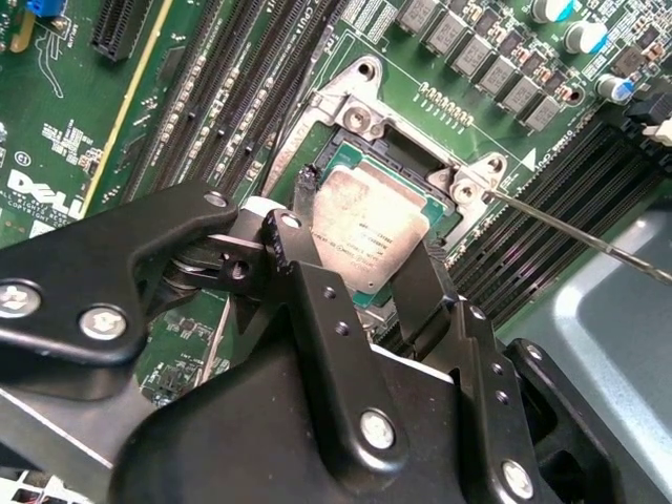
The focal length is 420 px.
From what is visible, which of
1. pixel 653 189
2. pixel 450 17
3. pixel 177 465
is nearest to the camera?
pixel 177 465

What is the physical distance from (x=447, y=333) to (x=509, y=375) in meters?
0.02

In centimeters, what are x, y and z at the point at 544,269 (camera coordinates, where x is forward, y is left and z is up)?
(16.9, -8.6, -0.8)

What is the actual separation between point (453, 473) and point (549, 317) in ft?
0.41

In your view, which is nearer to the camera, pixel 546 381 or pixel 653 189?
pixel 546 381

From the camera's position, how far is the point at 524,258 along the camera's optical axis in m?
0.17

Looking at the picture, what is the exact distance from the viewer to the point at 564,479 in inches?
3.60

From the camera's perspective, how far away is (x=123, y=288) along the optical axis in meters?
0.07

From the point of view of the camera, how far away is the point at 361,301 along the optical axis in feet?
0.54

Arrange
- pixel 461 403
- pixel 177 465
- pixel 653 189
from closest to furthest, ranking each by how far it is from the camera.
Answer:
pixel 177 465
pixel 461 403
pixel 653 189

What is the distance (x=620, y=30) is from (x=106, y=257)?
153 mm

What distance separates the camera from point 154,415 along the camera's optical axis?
2.36 inches

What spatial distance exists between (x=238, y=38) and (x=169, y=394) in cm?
16.5

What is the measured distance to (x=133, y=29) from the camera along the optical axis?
12.0cm

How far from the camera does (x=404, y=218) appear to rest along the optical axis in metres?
0.14

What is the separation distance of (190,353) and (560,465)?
15.2cm

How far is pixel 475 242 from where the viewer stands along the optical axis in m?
0.16

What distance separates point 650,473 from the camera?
0.12 m

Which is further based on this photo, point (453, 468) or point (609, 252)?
point (609, 252)

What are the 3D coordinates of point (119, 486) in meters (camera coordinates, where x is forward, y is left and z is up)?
(0.050, 0.026, -0.029)

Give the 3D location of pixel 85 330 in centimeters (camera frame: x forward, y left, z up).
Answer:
(5.9, 3.5, -1.1)

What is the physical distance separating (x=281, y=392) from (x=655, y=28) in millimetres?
150

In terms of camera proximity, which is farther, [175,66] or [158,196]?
[175,66]
